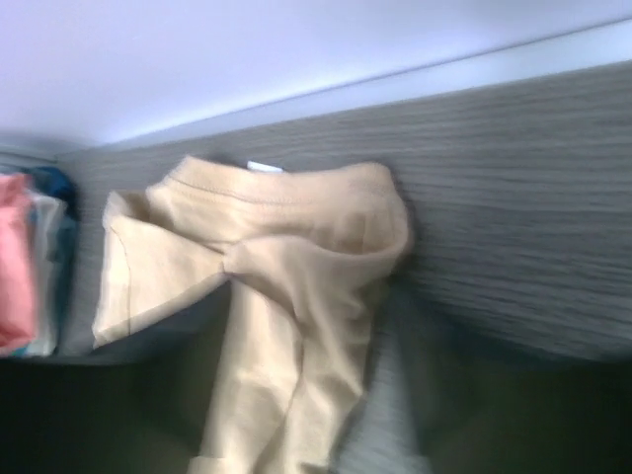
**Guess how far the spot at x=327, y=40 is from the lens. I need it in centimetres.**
The depth is 14.1 centimetres.

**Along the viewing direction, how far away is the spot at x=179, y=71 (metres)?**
Somewhere near 0.191 metres.

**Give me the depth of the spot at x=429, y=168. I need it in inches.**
Around 5.7 inches.

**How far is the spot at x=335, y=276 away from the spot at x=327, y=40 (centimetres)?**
roughly 8.6 centimetres

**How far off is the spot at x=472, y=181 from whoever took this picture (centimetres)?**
I'd estimate 13.2 centimetres.

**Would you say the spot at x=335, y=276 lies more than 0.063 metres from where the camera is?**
yes

